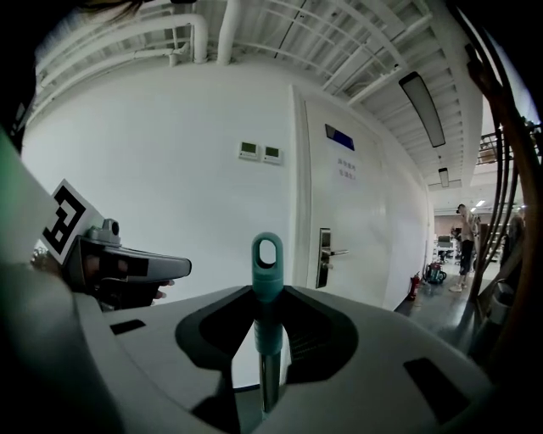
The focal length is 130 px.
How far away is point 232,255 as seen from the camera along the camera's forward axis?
503 mm

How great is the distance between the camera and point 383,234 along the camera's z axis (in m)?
0.908

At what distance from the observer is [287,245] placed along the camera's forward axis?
591 millimetres

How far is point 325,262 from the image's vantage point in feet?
2.150

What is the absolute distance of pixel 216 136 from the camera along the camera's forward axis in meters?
0.496

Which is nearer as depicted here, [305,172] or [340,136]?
[305,172]

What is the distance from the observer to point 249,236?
533 mm

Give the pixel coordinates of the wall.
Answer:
[153, 169]

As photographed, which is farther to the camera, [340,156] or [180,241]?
[340,156]

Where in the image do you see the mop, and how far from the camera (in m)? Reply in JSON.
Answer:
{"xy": [266, 253], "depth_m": 0.549}

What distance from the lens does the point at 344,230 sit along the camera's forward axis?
28.24 inches

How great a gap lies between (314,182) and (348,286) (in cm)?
71.8

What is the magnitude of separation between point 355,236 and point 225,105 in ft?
3.548

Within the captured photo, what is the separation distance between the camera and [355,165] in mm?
793

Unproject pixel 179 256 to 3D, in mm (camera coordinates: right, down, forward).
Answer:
(-355, 142, 431)

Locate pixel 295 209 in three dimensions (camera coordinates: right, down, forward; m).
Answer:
(0.117, -0.047, 0.582)

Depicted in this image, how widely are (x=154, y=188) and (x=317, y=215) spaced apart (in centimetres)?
76.3

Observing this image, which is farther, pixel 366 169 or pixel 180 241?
pixel 366 169

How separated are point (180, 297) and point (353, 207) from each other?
1.060 m
